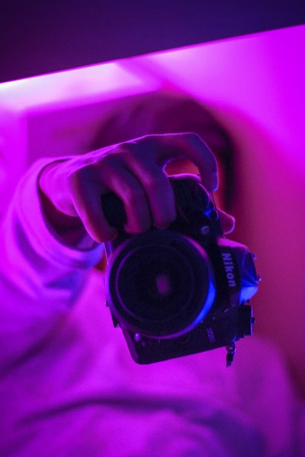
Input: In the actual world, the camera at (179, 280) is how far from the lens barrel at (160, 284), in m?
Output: 0.015
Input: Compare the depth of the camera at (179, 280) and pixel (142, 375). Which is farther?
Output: pixel (142, 375)
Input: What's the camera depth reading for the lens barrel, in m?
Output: 0.345
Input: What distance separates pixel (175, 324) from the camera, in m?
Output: 0.331
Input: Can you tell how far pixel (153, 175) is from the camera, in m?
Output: 0.344
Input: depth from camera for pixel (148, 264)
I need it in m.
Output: 0.345
